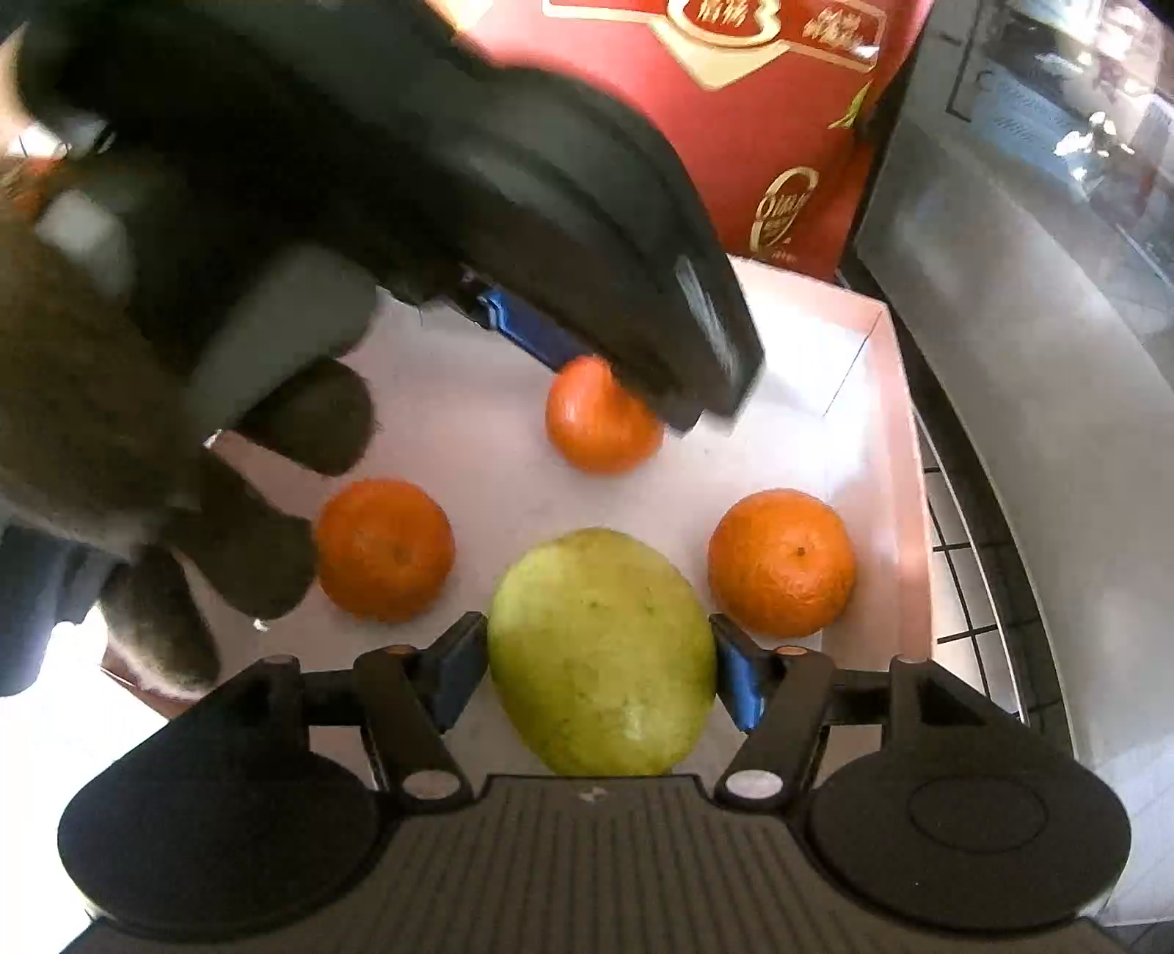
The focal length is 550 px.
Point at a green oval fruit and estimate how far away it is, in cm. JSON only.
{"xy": [602, 654], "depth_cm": 10.6}
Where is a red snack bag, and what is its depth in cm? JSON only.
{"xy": [771, 111], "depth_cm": 15.3}
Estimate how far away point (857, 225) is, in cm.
22.7
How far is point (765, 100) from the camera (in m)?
0.150
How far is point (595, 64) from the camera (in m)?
0.148
